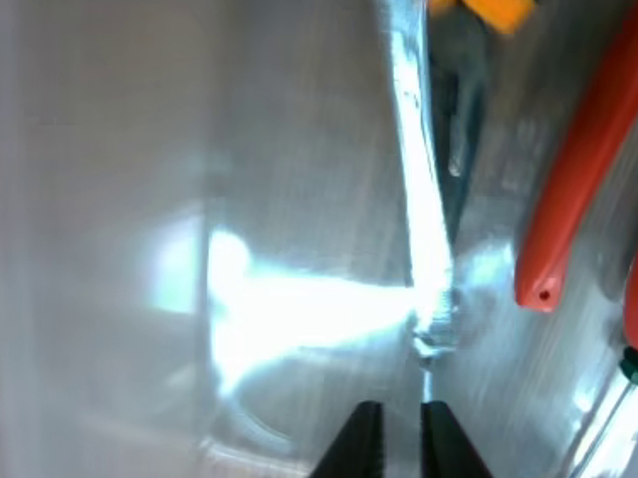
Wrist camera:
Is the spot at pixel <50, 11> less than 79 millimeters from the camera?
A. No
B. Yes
A
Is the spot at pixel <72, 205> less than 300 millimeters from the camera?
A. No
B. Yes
B
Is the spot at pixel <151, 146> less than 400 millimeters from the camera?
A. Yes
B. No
A
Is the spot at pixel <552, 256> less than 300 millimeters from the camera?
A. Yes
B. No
A
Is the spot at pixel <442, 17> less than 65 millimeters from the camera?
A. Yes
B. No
B
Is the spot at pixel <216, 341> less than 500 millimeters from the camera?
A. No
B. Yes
B
